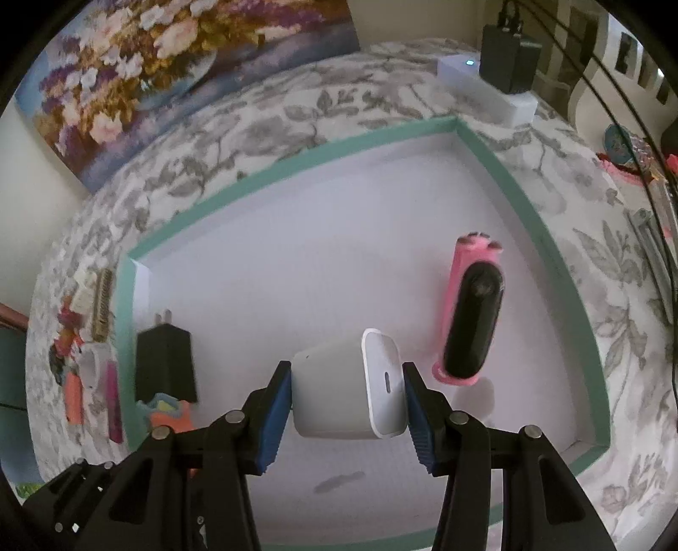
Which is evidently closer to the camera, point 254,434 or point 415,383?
point 254,434

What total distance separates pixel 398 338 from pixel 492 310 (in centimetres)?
5.9

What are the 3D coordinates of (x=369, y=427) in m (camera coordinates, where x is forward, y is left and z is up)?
(0.084, -0.009, -0.045)

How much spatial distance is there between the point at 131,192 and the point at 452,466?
0.441m

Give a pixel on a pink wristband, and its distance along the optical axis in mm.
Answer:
[472, 314], 84 mm

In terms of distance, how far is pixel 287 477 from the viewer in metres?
0.122

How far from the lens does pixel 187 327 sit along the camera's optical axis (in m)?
0.164

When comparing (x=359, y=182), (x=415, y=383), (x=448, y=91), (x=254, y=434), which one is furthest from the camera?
(x=448, y=91)

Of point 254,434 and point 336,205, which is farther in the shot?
point 336,205

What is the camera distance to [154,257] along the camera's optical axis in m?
0.184

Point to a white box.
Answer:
(487, 89)

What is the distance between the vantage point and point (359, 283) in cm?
14.7

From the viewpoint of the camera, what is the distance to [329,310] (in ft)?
0.480

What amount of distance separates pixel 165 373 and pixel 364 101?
0.283 metres

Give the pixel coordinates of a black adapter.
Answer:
[510,59]

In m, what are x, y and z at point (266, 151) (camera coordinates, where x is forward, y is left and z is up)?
(0.205, 0.071, 0.135)

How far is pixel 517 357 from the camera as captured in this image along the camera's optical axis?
117mm

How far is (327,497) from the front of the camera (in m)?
0.115

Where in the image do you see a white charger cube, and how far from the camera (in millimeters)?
(347, 386), 91 millimeters

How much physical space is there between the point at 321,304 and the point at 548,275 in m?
0.134

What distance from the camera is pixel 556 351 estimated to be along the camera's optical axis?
0.364ft
